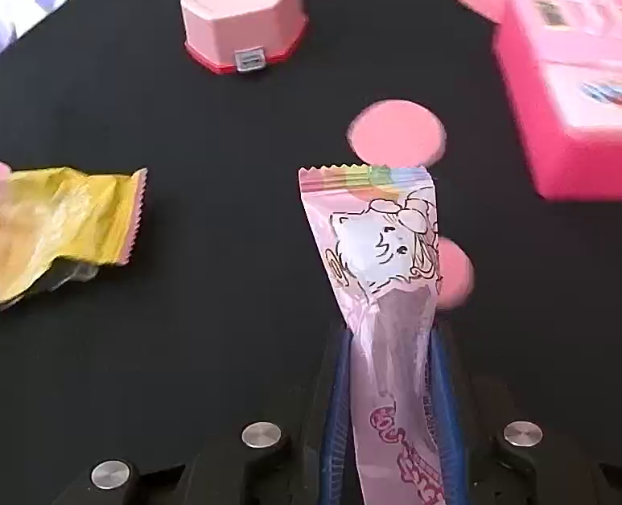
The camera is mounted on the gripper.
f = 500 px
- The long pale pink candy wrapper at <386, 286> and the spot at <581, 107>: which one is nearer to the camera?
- The long pale pink candy wrapper at <386, 286>.
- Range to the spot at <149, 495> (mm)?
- Approximately 76 mm.
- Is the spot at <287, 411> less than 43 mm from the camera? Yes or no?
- No.
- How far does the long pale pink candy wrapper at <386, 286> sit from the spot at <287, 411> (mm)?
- Approximately 40 mm.
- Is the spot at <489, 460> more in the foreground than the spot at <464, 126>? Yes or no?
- Yes.
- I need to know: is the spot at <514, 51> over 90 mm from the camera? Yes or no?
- Yes.
